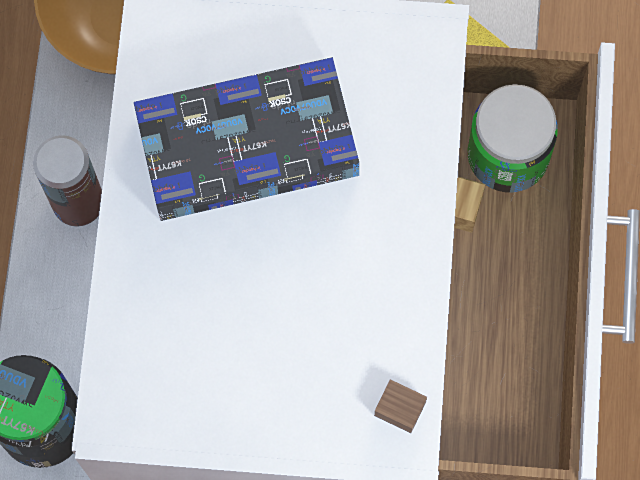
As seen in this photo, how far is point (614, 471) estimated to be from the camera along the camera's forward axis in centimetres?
282.0

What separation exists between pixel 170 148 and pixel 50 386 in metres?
0.28

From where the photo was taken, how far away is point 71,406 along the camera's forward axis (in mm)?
1871

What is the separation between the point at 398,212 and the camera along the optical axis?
1.73 metres

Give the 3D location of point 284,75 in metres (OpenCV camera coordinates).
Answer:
(-0.030, -0.140, 1.723)

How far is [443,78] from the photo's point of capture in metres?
1.76

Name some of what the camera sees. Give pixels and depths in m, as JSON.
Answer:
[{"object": "can", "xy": [68, 180], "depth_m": 1.909}, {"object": "box", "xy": [247, 139], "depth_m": 1.708}]

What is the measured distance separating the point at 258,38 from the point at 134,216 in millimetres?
193

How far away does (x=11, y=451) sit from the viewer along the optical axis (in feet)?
6.23

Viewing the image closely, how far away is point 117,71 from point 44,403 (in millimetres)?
316

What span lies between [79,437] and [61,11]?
0.57 meters

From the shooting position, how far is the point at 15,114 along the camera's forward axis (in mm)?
2978

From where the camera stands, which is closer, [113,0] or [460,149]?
[460,149]

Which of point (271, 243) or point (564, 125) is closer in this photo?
point (271, 243)

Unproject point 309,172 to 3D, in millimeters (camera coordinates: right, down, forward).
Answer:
(-9, -57, 1699)

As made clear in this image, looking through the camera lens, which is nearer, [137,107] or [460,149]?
[137,107]

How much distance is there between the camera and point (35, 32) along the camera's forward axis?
301.4cm

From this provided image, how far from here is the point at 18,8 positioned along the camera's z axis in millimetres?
3025
